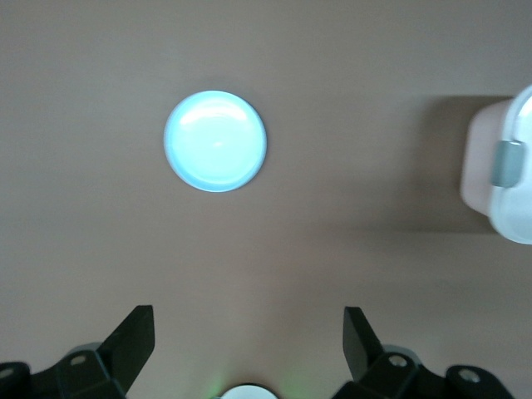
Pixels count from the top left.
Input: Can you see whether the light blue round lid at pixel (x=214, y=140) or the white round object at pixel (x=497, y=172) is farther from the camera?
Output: The light blue round lid
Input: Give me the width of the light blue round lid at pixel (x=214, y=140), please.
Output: Roughly 7.5 inches
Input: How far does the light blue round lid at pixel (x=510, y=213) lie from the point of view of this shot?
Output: Roughly 18.2 inches
